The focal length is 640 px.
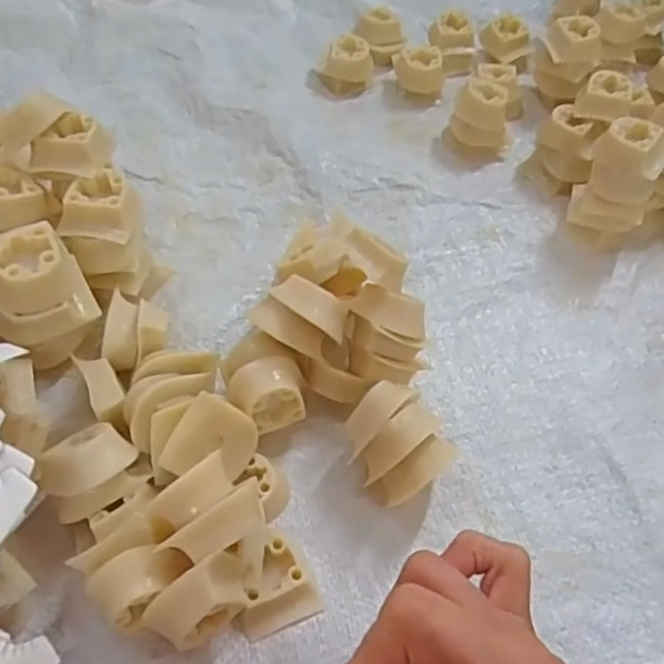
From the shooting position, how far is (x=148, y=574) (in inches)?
10.34

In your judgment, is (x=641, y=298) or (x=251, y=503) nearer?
(x=251, y=503)

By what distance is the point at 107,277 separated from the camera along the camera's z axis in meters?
0.36

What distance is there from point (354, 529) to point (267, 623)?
62mm

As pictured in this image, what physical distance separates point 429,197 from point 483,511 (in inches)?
8.75

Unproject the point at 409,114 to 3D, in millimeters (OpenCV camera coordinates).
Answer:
(63, -177, 519)

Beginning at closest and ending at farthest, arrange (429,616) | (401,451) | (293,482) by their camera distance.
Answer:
(429,616) < (401,451) < (293,482)

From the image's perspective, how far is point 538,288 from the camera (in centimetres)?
42.4

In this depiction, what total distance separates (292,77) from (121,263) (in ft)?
0.87

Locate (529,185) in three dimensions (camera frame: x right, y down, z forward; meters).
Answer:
(0.148, -0.110, 0.479)

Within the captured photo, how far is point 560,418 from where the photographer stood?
36.8cm

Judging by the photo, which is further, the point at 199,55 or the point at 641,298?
the point at 199,55

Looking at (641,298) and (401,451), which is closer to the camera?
(401,451)

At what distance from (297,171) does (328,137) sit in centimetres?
4.5

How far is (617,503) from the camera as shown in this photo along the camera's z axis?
341 millimetres

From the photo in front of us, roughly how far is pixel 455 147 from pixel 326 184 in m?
0.12

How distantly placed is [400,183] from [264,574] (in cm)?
28.4

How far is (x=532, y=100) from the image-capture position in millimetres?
545

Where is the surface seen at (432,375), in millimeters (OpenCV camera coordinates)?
(59, 26, 376)

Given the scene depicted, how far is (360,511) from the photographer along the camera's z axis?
330mm

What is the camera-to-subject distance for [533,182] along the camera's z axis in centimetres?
48.1

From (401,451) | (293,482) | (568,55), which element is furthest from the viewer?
(568,55)

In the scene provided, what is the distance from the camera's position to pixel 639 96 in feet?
1.58
